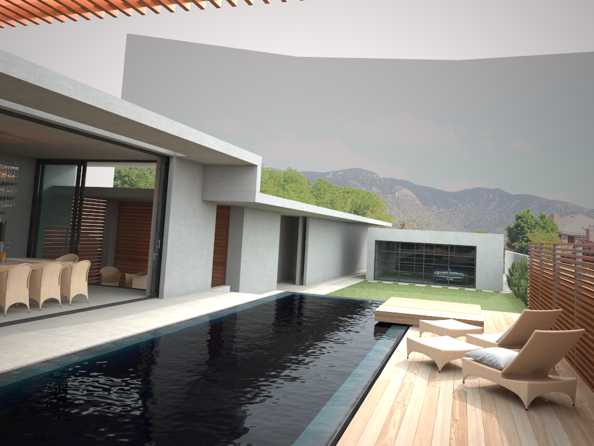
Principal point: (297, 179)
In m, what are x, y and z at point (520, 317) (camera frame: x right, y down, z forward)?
(2.98, 1.84, 6.84)

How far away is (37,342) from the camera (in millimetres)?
6930

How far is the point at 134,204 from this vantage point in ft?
57.1

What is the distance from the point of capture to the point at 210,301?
456 inches

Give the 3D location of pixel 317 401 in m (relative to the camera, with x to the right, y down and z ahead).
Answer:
(0.21, 2.24, 5.19)

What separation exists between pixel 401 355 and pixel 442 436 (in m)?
2.99

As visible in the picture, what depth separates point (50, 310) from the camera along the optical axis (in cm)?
918

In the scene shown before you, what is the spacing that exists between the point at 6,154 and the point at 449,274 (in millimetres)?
20762

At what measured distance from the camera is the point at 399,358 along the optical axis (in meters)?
7.21

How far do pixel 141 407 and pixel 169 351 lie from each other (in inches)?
87.2

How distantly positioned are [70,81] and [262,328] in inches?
196

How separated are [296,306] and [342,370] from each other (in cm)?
519

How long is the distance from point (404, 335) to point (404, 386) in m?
3.59

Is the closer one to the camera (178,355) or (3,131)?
(178,355)

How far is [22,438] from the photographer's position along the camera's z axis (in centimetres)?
394

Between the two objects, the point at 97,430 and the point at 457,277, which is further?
the point at 457,277

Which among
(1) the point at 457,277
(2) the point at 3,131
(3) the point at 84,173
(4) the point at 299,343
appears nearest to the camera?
(4) the point at 299,343

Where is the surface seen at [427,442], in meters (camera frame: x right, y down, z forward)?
(1.09, 2.19, 4.29)

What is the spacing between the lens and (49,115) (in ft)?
27.3

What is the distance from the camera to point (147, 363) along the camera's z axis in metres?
6.24

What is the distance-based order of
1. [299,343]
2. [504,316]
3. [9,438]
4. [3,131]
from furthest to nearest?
[504,316]
[3,131]
[299,343]
[9,438]

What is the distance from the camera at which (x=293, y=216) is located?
24561 mm
